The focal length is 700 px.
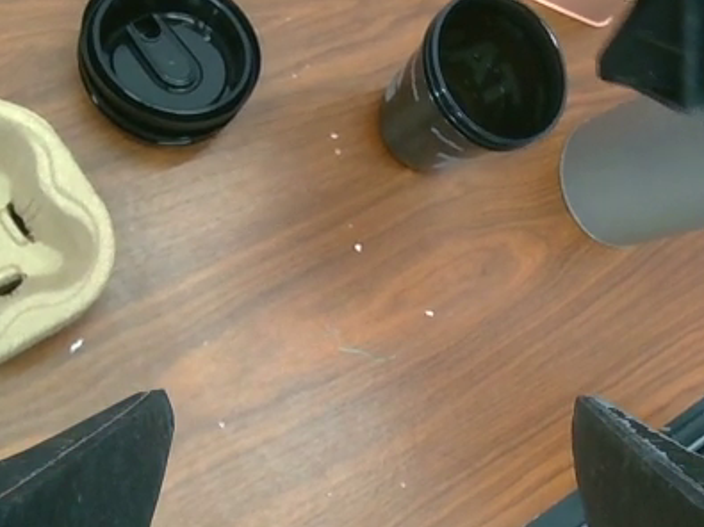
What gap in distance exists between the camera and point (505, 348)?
47.8 centimetres

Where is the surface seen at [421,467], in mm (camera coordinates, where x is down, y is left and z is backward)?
(132, -45, -440)

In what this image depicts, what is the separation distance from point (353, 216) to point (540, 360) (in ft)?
0.563

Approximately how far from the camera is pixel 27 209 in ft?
1.114

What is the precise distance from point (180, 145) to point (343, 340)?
149 mm

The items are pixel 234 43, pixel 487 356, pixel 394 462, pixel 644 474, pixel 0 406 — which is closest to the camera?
pixel 644 474

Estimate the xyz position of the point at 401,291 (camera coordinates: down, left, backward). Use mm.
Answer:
(18, -33, -455)

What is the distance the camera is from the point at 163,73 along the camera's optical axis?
0.383 m

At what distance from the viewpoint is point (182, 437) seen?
389 mm

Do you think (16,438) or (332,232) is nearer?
(16,438)

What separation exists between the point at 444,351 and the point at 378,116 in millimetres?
162

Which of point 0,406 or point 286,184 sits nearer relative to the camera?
point 0,406

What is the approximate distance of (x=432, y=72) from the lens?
36.8cm

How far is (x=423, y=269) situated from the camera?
0.463 meters

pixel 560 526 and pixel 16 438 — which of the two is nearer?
pixel 16 438

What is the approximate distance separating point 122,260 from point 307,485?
167mm

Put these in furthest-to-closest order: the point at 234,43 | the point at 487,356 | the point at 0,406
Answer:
the point at 487,356 → the point at 234,43 → the point at 0,406

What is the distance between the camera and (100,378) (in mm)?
379

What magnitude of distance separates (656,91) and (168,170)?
26.4cm

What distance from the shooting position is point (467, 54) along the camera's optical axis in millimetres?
425

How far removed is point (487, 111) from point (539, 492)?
0.262m

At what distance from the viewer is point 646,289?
53.7 cm

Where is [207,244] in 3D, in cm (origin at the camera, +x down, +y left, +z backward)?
(-1.0, 8.3, -41.1)
